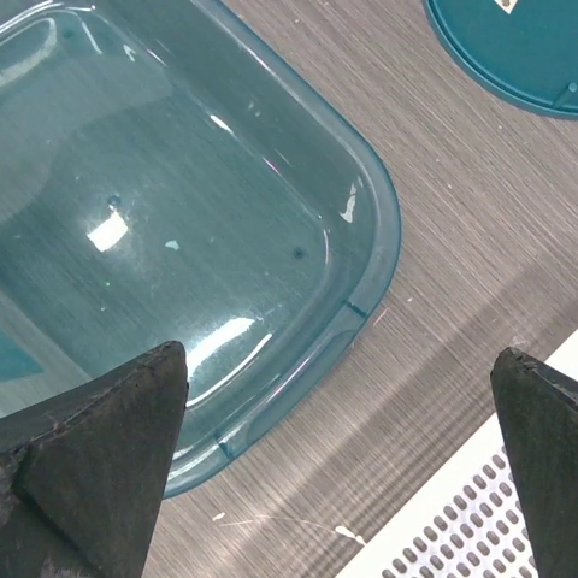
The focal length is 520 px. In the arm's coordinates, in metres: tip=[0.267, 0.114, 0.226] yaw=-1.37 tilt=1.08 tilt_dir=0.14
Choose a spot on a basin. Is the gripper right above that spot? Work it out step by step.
Basin: at (119, 195)
Going straight down, the gripper lands at: (313, 378)
Error right in the picture ≈ -0.135 m
Error up in the picture ≈ 0.129 m
Picture right, in the arm's axes = (cos(yaw), sin(yaw)) = (cos(-1.37), sin(-1.37)) = (0.199, -0.980)
Picture up, in the arm's axes = (-sin(yaw), cos(yaw)) = (0.980, 0.199)
Move = error right × picture right + error up × picture up = -0.135 × (0.199, -0.980) + 0.129 × (0.980, 0.199) = (0.100, 0.158) m
Target = tip + move = (0.267, 0.114) + (0.100, 0.158) = (0.367, 0.272) m
Distance to move = √(0.100² + 0.158²) = 0.187 m
Lined up (within 0.02 m)? 0.187 ≥ 0.02, so no
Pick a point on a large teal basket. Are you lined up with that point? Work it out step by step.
Large teal basket: at (577, 59)
Going straight down, the gripper lands at: (313, 378)
Error right in the picture ≈ 0.174 m
Error up in the picture ≈ 0.213 m
Picture right, in the arm's axes = (cos(yaw), sin(yaw)) = (cos(-1.37), sin(-1.37)) = (0.199, -0.980)
Picture up, in the arm's axes = (-sin(yaw), cos(yaw)) = (0.980, 0.199)
Move = error right × picture right + error up × picture up = 0.174 × (0.199, -0.980) + 0.213 × (0.980, 0.199) = (0.243, -0.128) m
Target = tip + move = (0.267, 0.114) + (0.243, -0.128) = (0.510, -0.014) m
Distance to move = √(0.243² + (-0.128)²) = 0.275 m
Lined up (within 0.02 m)? 0.275 ≥ 0.02, so no
